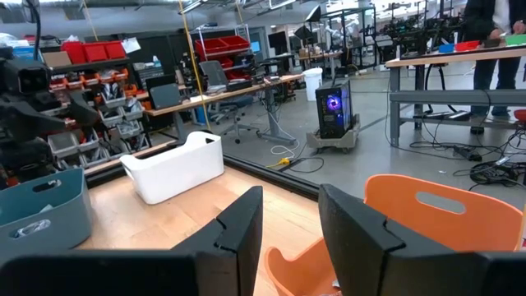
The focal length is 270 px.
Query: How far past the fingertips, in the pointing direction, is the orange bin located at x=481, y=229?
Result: around 11.4 centimeters
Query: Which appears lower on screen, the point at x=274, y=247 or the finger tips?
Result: the point at x=274, y=247
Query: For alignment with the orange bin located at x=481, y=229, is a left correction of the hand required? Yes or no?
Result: no
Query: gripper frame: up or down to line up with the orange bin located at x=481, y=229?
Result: down
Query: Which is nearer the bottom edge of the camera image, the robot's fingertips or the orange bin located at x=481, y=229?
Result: the orange bin located at x=481, y=229
